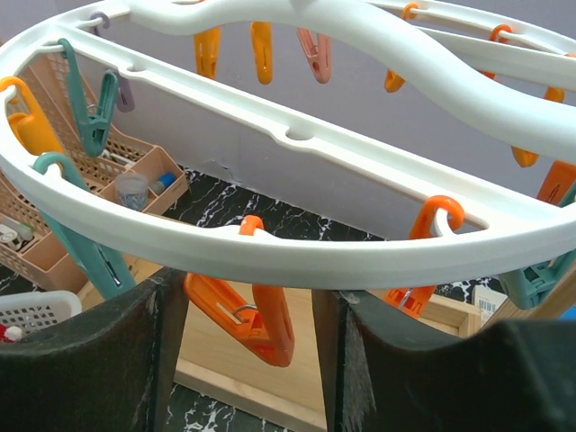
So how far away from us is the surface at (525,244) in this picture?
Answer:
It's about 10.9 centimetres away.
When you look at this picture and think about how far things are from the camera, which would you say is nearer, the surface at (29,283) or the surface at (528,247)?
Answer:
That's the surface at (528,247).
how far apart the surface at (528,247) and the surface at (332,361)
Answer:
About 6.3 centimetres, straight-line.
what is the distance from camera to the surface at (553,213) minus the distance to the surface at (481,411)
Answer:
7.5 centimetres.
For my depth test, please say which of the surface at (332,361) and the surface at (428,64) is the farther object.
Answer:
The surface at (428,64) is further.
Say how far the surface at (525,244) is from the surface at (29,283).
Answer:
I get 75.0 centimetres.
